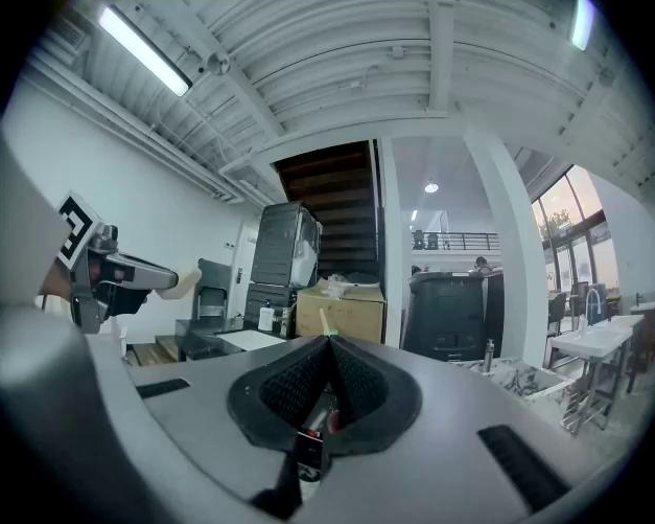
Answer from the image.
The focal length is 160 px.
For the spot at (219,179) versus the spot at (209,145), the deeper object is the spot at (219,179).
Between the spot at (461,208) and the spot at (207,299), the object deeper in the scene is the spot at (461,208).
The camera sees the spot at (376,240) at a depth of 249 cm.
The spot at (203,293) and the spot at (225,195) differ in depth, and the closer of them is the spot at (203,293).
